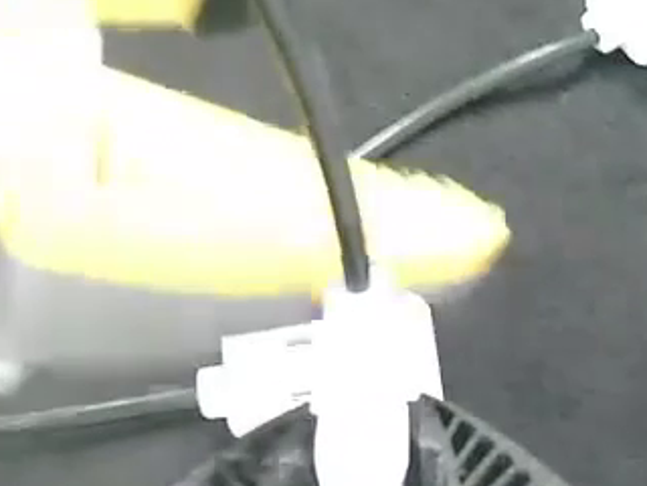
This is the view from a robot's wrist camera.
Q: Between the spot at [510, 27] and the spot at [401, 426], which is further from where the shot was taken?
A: spot at [510, 27]
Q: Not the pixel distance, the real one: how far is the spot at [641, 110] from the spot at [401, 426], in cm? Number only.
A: 16.7
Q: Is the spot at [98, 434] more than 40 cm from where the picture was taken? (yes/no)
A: No.
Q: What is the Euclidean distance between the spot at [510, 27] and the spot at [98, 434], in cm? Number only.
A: 15.7
